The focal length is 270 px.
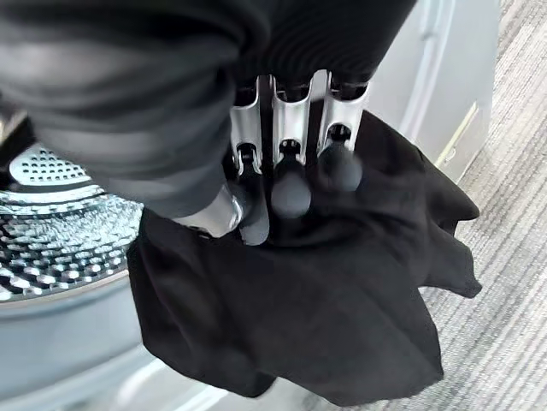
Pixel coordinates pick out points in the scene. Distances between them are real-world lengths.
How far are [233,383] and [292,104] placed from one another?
124 mm

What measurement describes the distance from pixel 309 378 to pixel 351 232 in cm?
7.1

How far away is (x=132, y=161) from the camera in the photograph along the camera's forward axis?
0.053 m

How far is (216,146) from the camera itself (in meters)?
0.062

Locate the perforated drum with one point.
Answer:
(44,222)

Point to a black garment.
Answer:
(325,299)

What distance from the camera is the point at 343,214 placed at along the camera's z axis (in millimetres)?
135

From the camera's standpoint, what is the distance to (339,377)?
0.420ft

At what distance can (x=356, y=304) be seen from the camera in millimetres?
123

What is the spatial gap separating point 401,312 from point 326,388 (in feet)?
0.165

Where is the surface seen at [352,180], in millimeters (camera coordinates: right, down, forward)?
(39, -16, 115)

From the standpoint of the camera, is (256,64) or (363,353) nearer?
(256,64)

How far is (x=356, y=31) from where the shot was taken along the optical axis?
0.215ft

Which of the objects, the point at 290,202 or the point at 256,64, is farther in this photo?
the point at 290,202

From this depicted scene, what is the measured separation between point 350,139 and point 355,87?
0.025 m

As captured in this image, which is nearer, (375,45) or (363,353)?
(375,45)

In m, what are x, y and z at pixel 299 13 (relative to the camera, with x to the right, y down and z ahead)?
(0.009, -0.045, 0.060)

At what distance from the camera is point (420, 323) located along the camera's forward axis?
133 mm

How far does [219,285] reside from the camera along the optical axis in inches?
4.72
